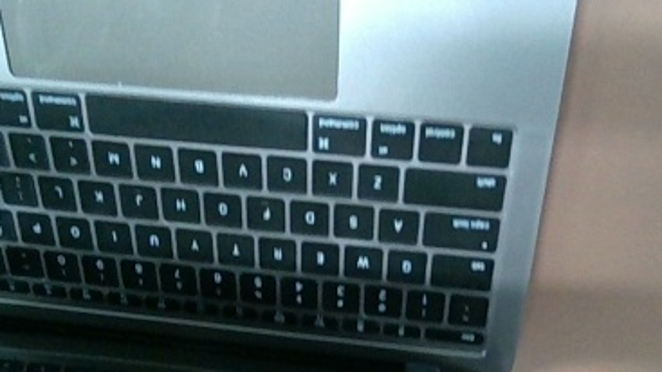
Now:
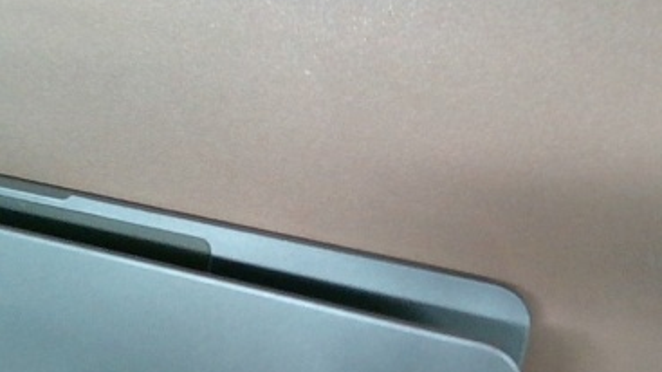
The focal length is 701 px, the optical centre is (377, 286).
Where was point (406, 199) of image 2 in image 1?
out of view
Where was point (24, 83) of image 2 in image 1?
out of view
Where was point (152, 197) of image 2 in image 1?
out of view
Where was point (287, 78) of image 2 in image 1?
out of view
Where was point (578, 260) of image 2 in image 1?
out of view
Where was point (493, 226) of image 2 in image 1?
out of view
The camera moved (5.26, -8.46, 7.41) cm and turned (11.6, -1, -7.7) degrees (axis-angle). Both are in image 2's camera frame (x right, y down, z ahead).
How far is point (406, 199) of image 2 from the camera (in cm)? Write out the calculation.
Same point in image 1: out of view, so can't triangulate
Depth ≈ 17.8 cm
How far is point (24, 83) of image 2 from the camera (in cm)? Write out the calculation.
Same point in image 1: out of view, so can't triangulate
Depth ≈ 19.0 cm
